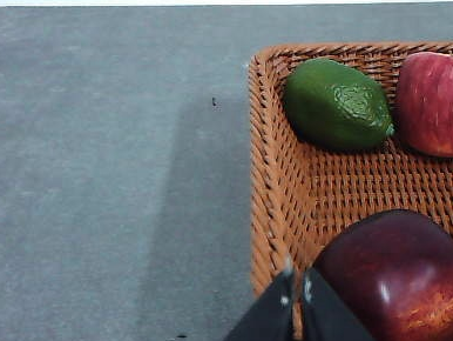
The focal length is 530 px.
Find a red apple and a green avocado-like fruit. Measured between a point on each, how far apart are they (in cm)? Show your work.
Red apple: pixel (450, 94), depth ≈ 33.3 cm
Green avocado-like fruit: pixel (336, 105), depth ≈ 34.9 cm
Offset across the image ≈ 7.0 cm
Depth offset = 34.9 − 33.3 = 1.6 cm
Distance = √(offset across the image² + depth offset²) = √(7.0² + 1.6²) = 7.2 cm
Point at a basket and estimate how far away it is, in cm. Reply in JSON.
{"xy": [309, 191], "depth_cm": 33.7}
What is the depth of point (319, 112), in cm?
35.6
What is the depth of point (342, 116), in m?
0.349
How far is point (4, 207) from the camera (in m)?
0.338
